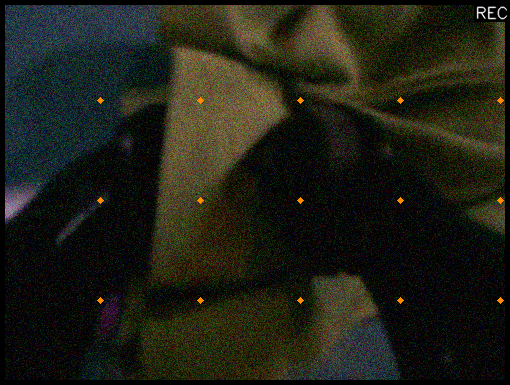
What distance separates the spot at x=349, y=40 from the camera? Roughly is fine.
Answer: 13 centimetres.
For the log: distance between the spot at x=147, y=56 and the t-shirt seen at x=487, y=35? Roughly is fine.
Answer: 12 centimetres.
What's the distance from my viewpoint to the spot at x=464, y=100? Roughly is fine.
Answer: 14 centimetres.
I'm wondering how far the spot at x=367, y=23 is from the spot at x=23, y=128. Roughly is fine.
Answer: 11 centimetres.
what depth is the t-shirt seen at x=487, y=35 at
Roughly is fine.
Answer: 14 centimetres.
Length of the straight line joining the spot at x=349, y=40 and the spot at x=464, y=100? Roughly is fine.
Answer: 5 centimetres.
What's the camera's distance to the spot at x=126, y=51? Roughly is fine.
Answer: 12 centimetres.
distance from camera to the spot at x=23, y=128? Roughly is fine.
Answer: 11 centimetres.
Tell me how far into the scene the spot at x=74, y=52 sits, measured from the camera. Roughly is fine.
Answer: 11 centimetres.
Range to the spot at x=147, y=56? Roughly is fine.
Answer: 12 centimetres.
